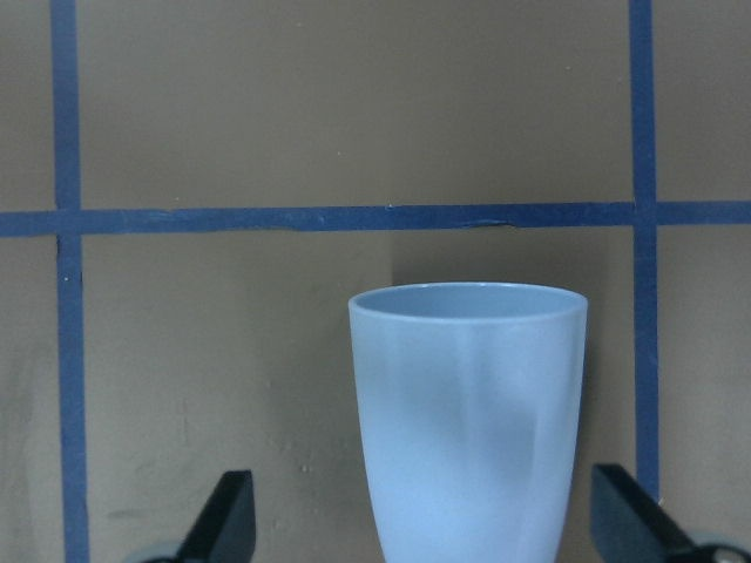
To aim at the cup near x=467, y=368, where should the TCP go, across and up or down, in centimetres? Answer in a sentence.
Move 1.3 cm right and 3.4 cm up to align with the cup.
Compute the depth of the cup in camera coordinates. (in centimetres) Tell me briefly.
Maybe 15.5 cm.
